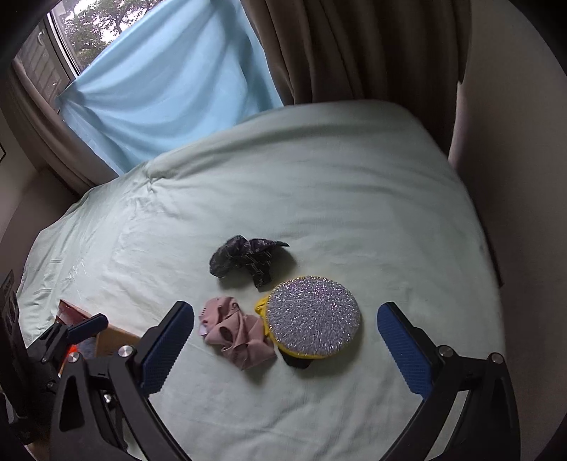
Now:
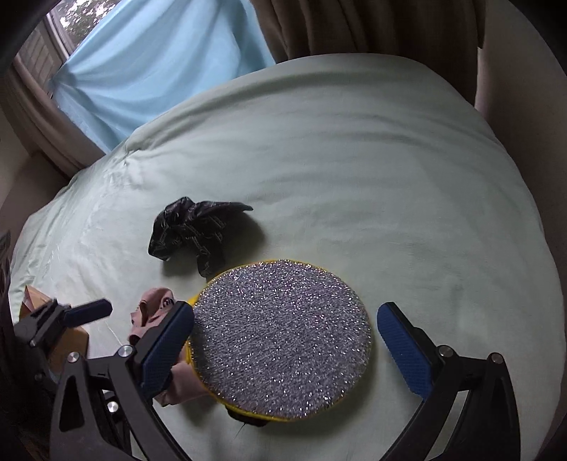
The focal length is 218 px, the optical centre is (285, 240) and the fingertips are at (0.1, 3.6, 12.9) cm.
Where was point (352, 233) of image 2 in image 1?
[348, 259]
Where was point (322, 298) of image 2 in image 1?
[334, 295]
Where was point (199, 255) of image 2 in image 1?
[254, 274]
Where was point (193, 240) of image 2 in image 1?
[251, 265]
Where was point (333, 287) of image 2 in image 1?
[339, 289]
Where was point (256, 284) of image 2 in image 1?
[299, 290]
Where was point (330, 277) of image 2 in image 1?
[336, 284]
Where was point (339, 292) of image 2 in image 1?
[342, 292]
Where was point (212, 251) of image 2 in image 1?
[264, 272]
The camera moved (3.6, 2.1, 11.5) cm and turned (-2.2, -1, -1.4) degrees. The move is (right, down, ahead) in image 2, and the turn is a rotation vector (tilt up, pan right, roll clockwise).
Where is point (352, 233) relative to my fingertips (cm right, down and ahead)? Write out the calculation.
Same point in image 1: (348, 259)
Lens distortion: small
Without the rotation = (348, 259) rotated by (2.2, 1, 1.4) degrees = (352, 252)
Parallax in y = 252 − 233 = 19 px
Pixels from centre = 252 − 240 = 12 px
Depth = (focal length × move down − pixels from centre × move ahead) ÷ parallax = (218 × 2.1 − 12 × 11.5) ÷ 19 = (457.8 − 138) ÷ 19 = 319.8 ÷ 19 = 16.8 cm
Right of the camera = (x − centre x) × depth ÷ focal length = (352 − 285) × 16.8 ÷ 218 = 5.2 cm
Down from the camera = (y − centre y) × depth ÷ focal length = (233 − 240) × 16.8 ÷ 218 = -0.5 cm
From the fingertips = (right, down, depth) − fingertips = (5.2, -0.5, 16.8) − (0.1, 3.6, 12.9) = (5.1, -4.1, 3.9) cm
Between the fingers? no
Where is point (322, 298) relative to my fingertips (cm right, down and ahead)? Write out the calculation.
Same point in image 1: (334, 295)
Lens distortion: too large to triangulate
Depth by eye ≈ 12.0 cm
Right of the camera = (x − centre x) × depth ÷ focal length = (322 − 285) × 12.0 ÷ 218 = 2.0 cm
Down from the camera = (y − centre y) × depth ÷ focal length = (298 − 240) × 12.0 ÷ 218 = 3.2 cm
From the fingertips = (right, down, depth) − fingertips = (2.0, 3.2, 12.0) − (0.1, 3.6, 12.9) = (1.9, -0.4, -0.9) cm
Between the fingers? maybe
